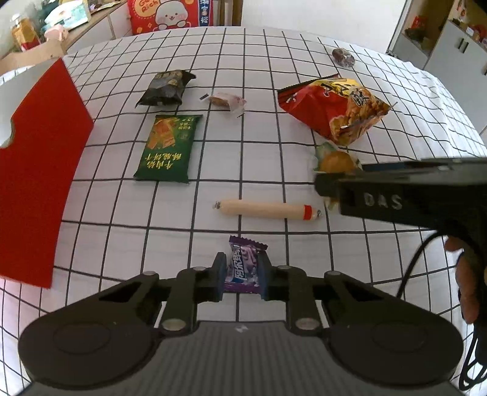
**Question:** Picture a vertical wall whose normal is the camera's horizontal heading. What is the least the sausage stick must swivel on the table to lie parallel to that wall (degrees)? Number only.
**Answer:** 5

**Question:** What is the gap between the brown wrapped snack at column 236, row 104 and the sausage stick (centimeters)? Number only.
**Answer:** 10.5

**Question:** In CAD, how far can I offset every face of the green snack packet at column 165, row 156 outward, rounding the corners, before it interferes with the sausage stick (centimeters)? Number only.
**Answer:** 3.4

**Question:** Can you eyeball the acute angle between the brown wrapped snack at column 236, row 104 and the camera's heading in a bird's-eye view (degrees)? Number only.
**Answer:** 65

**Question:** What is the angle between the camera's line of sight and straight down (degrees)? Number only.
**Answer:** 27

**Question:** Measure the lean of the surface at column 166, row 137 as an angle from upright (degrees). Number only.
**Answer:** 87

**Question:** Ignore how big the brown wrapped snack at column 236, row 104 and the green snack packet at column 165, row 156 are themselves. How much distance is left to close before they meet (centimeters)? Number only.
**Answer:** 2.8

